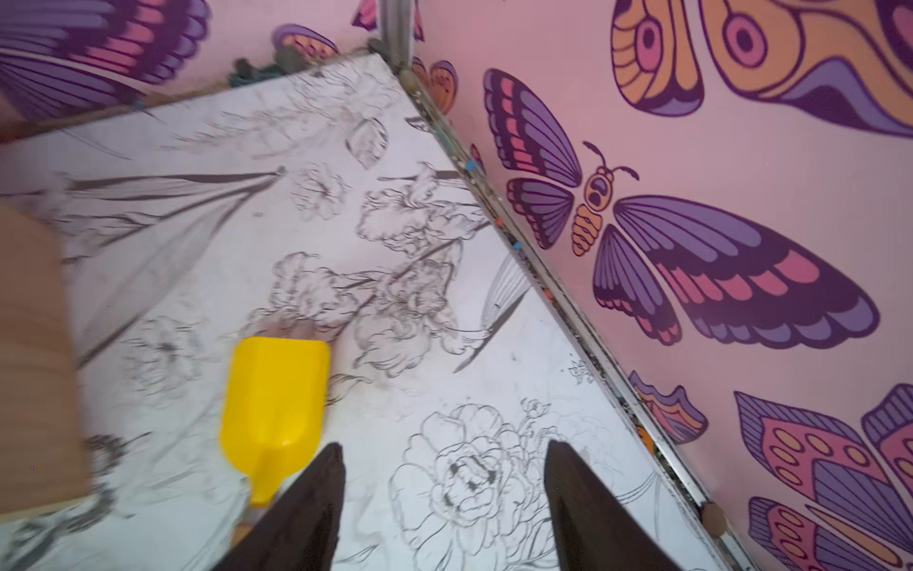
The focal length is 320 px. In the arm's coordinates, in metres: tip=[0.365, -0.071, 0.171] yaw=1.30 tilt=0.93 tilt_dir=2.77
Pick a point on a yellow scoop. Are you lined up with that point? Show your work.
Yellow scoop: pixel (277, 396)
Where the gripper would land if lowered straight down: (420, 454)
Offset right in the picture: about -0.107 m
Offset up in the picture: about 0.035 m
Picture right, in the arm's axes = (cos(yaw), sin(yaw)) = (cos(1.30), sin(1.30)) = (0.267, 0.964)
Picture up, in the arm's axes = (-sin(yaw), cos(yaw)) = (-0.964, 0.267)
Move = offset right * picture right + offset up * picture up = -0.107 * (0.267, 0.964) + 0.035 * (-0.964, 0.267) = (-0.062, -0.094) m
New position = tip + move = (0.365, -0.071) + (-0.062, -0.094) = (0.303, -0.165) m
Distance to move = sqrt((-0.062)^2 + (-0.094)^2) = 0.113 m
Lined up (within 0.02 m)? 0.113 >= 0.02, so no
